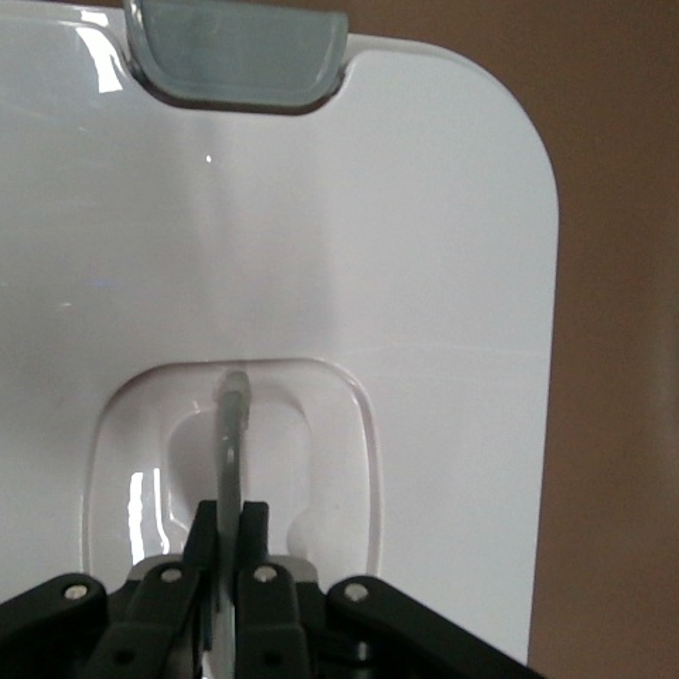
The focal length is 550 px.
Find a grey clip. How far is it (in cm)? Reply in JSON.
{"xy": [235, 55], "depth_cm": 14.5}
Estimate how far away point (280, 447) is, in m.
0.17
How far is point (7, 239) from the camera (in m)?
0.15
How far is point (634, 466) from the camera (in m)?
0.46
